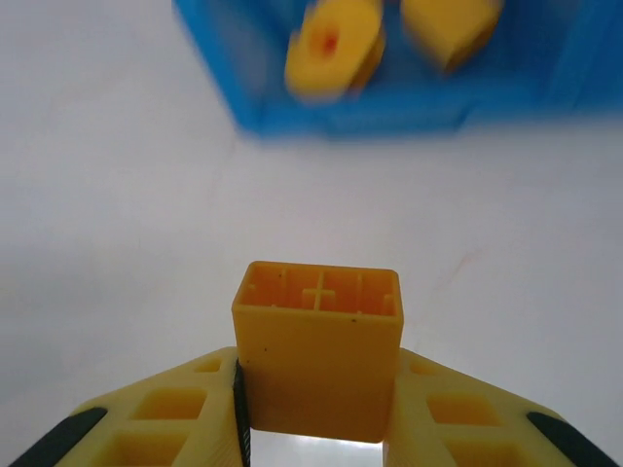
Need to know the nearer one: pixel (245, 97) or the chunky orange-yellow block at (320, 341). the chunky orange-yellow block at (320, 341)
